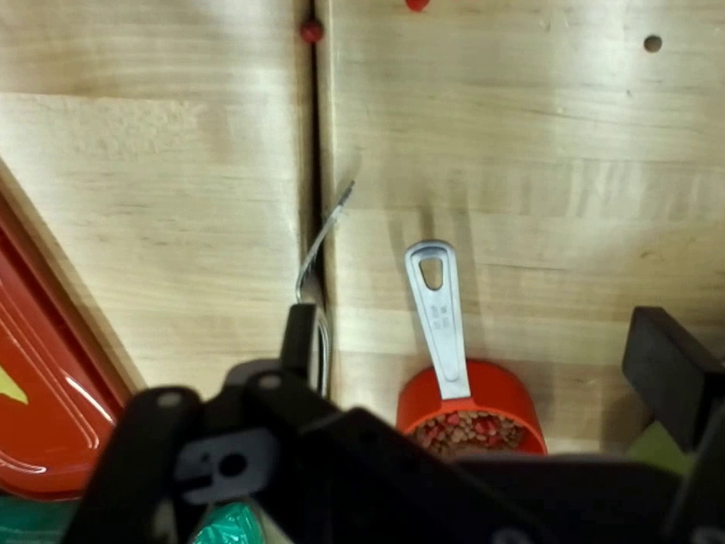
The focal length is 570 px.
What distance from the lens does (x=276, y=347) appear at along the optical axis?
286 millimetres

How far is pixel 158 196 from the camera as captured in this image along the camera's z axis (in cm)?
24.7

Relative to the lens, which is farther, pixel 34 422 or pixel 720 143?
pixel 34 422

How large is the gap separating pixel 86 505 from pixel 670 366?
0.419 ft

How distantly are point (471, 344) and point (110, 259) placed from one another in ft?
0.58

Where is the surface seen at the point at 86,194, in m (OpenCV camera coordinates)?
(-0.120, -0.034, 0.249)

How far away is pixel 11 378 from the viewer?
292 mm

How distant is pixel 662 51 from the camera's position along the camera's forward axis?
0.20 metres

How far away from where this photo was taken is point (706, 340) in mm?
262

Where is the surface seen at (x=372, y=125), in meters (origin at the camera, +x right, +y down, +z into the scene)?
(0.004, -0.058, 0.223)

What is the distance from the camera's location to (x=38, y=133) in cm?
23.7

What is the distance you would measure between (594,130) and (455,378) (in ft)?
0.38

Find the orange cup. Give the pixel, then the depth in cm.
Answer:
[494,386], 26.4 cm

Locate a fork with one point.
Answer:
(311, 285)

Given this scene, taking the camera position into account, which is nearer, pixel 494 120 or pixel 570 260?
pixel 494 120

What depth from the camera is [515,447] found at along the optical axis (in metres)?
0.30

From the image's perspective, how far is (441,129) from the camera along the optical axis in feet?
0.73

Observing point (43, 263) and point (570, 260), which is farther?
point (43, 263)

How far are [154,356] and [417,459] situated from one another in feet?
0.79
